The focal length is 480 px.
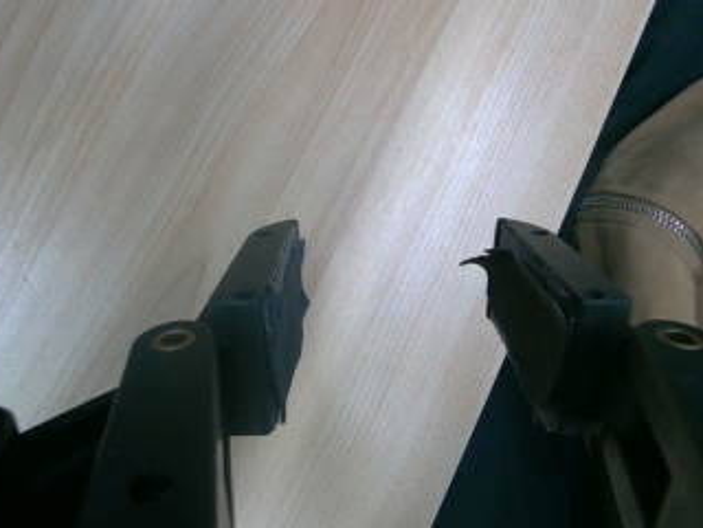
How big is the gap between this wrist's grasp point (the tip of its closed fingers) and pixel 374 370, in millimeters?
78

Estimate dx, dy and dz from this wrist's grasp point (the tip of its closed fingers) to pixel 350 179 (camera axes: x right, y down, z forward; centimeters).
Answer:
(-1.3, -4.0, 7.0)

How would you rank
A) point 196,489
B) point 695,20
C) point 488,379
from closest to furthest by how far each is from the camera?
point 196,489, point 488,379, point 695,20

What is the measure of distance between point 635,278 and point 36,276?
0.256m

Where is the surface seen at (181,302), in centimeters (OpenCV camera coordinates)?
(-6.1, 1.4, 17.1)

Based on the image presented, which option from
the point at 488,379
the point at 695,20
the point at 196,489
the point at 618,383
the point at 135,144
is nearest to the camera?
the point at 196,489

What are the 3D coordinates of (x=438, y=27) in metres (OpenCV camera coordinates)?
(0.035, -0.096, 0.192)

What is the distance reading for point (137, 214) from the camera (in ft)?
0.556

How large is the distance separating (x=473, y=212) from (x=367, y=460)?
10.6cm

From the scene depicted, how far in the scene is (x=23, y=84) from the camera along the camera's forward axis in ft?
0.538

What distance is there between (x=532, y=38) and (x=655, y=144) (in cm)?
12.2

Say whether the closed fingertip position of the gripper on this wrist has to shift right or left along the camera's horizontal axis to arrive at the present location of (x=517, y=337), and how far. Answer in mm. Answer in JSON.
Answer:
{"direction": "right", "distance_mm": 21}

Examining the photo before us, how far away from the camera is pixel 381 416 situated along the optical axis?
18.4cm

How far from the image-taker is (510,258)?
0.100m

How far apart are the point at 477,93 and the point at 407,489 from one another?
0.161m

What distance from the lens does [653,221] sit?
0.235 meters

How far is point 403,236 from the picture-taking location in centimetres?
18.7

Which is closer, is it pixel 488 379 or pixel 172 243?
pixel 172 243

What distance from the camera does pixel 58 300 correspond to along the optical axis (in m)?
0.164

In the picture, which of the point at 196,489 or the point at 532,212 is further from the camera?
the point at 532,212

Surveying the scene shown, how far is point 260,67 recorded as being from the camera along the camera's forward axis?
0.178m

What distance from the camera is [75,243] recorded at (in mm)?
166

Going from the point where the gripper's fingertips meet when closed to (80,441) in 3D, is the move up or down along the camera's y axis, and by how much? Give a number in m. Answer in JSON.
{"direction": "down", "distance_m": 0.018}

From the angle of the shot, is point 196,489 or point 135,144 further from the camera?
point 135,144

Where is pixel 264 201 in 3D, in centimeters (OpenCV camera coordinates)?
(-3.2, -2.3, 17.8)

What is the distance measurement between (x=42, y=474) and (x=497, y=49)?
205 millimetres

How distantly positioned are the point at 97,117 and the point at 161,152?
0.024m
